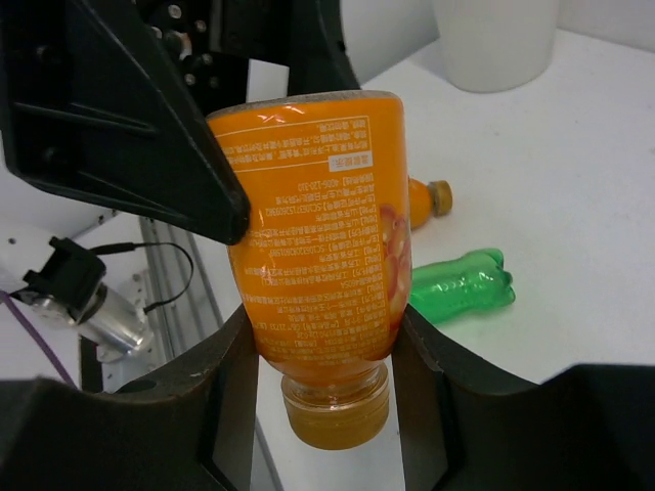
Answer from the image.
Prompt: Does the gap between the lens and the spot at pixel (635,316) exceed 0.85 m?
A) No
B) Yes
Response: A) No

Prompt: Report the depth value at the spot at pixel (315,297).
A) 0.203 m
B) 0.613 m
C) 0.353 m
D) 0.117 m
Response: D) 0.117 m

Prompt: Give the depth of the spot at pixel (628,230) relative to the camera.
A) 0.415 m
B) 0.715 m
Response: A) 0.415 m

